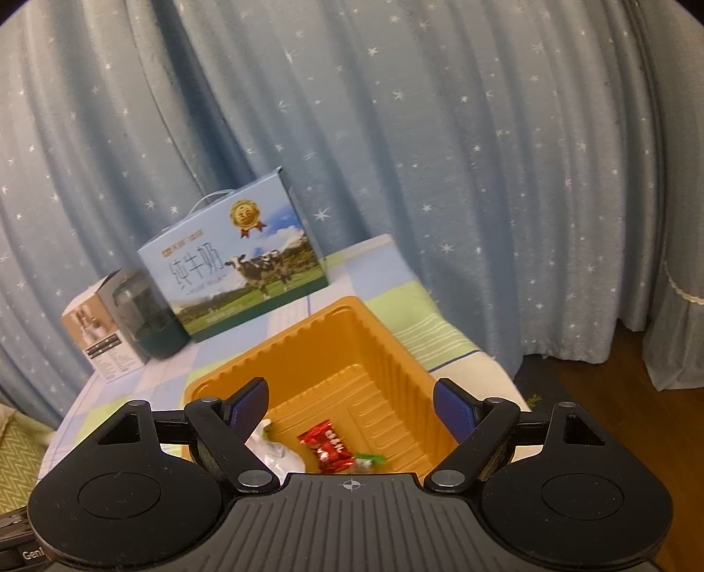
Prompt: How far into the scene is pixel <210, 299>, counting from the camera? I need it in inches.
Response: 21.1

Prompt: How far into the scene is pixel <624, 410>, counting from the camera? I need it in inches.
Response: 31.2

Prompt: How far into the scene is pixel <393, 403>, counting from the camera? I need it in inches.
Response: 11.5

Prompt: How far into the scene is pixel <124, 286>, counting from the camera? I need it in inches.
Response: 19.9

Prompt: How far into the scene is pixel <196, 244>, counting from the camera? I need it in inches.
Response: 19.3

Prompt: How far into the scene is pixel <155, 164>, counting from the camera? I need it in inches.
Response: 21.4

